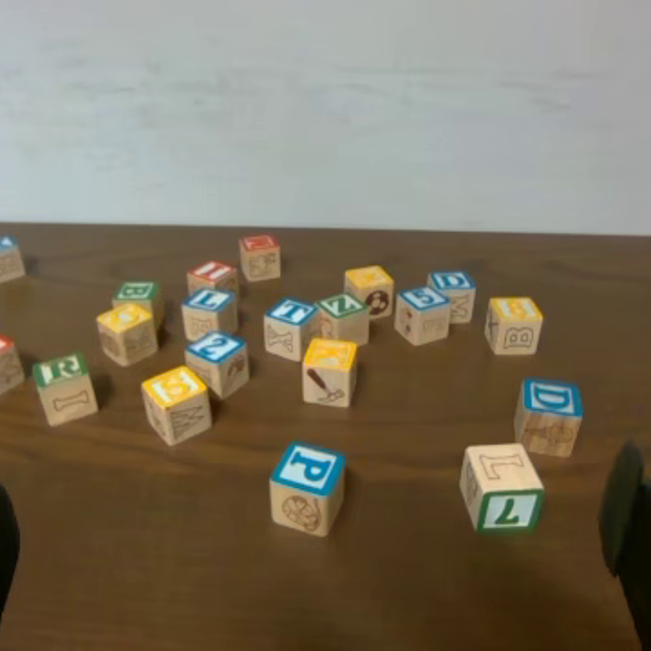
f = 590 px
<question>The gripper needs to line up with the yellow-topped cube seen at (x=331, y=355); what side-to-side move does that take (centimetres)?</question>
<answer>1.6 centimetres right</answer>
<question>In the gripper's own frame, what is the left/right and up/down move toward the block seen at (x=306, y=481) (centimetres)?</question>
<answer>0.1 centimetres right and 11.7 centimetres down</answer>
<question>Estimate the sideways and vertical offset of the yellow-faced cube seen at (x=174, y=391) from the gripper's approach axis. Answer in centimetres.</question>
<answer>7.7 centimetres left and 10.8 centimetres down</answer>
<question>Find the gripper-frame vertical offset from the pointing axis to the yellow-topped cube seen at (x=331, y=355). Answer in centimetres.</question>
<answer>10.1 centimetres down</answer>
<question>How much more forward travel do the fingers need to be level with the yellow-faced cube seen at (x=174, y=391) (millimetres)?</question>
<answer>224 millimetres</answer>
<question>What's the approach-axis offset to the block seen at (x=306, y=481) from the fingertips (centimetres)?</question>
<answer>15.5 centimetres</answer>
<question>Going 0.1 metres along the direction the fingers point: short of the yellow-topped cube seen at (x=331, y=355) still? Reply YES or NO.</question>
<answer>YES</answer>
